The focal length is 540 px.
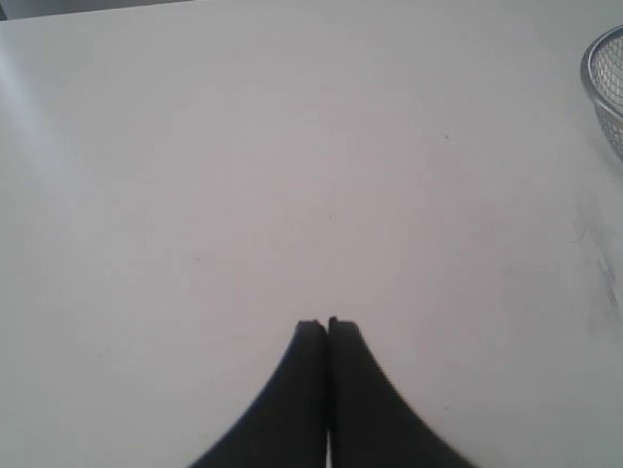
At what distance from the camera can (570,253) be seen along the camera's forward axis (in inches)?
12.37

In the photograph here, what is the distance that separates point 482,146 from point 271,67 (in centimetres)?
23.2

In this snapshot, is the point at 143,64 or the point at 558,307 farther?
the point at 143,64

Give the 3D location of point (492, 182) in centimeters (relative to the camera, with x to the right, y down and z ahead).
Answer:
(12.4, -3.5, 36.6)

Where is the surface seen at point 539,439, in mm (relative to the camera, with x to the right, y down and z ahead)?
(99, 89, 237)

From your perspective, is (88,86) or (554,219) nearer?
(554,219)

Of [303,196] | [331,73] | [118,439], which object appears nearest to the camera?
[118,439]

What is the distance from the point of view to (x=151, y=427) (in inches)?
10.08

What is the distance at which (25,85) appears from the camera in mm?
534

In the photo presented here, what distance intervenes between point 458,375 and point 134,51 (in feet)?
1.59

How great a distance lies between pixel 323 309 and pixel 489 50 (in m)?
0.35

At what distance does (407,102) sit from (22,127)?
0.33 m

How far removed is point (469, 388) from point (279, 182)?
19.5 centimetres

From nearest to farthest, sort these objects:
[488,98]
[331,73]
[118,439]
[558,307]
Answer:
[118,439], [558,307], [488,98], [331,73]

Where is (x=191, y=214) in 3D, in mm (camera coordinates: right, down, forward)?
(-82, -13, 367)

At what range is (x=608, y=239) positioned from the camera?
0.32 metres

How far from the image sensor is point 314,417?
0.266ft

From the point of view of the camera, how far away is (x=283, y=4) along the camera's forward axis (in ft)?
2.11

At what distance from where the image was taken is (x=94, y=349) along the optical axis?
291 millimetres

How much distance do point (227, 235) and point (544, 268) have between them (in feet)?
0.63

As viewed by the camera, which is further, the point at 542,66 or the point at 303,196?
the point at 542,66

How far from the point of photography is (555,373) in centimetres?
25.9

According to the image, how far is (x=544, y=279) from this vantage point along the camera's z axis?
0.30m
